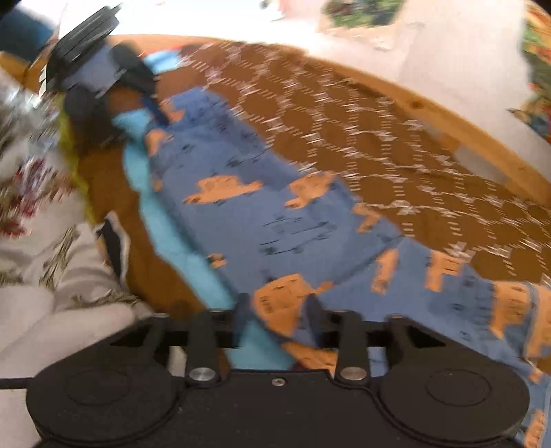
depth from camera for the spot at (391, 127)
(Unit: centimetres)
I'd estimate 47.9 centimetres.

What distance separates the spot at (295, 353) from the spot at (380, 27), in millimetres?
Roughly 789 millimetres in a straight line.

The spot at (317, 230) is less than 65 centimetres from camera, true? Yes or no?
yes

